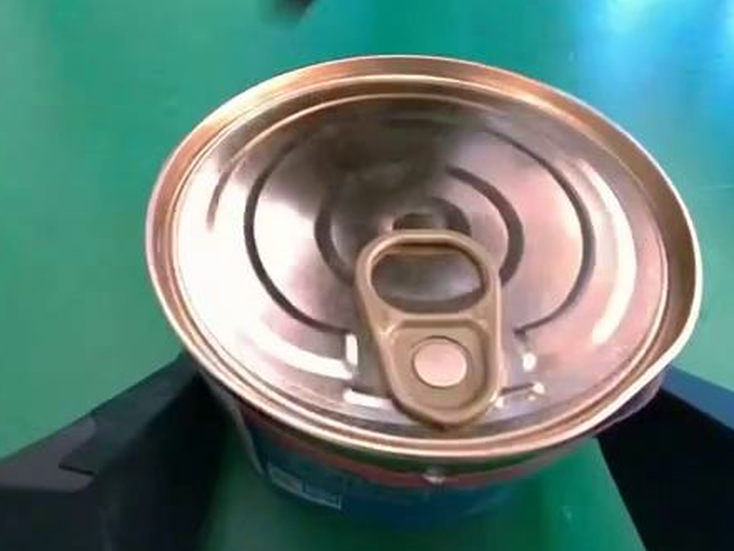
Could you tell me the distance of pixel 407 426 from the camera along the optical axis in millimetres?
71

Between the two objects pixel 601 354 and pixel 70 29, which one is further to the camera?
pixel 70 29

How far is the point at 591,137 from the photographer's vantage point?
10.1cm

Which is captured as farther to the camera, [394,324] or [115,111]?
[115,111]

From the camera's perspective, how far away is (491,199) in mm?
95

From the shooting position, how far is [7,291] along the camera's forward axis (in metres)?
0.132

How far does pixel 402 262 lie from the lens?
0.283 feet

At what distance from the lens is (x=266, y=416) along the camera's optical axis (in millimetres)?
72

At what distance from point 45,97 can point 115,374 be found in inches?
4.48

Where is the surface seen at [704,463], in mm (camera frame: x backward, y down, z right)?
(-73, 25, 46)

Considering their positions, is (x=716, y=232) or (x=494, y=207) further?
(x=716, y=232)

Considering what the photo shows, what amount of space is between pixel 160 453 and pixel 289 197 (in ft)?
0.148

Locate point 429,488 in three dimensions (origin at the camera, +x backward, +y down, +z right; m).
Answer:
(-0.080, 0.031, 0.009)

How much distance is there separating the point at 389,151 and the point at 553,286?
0.125ft

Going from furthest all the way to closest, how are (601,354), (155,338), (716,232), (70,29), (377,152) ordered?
1. (70,29)
2. (716,232)
3. (155,338)
4. (377,152)
5. (601,354)

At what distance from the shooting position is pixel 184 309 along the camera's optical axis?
0.077 meters

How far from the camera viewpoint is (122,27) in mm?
209

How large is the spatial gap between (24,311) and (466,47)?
0.176 meters

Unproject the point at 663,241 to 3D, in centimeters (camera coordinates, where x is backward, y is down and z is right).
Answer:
(-8.7, -0.6, 4.8)

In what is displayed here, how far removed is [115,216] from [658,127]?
0.177 meters

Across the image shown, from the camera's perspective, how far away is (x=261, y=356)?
0.075m

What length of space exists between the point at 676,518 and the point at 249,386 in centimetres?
6.5

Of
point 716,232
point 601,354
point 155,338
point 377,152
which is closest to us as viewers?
point 601,354
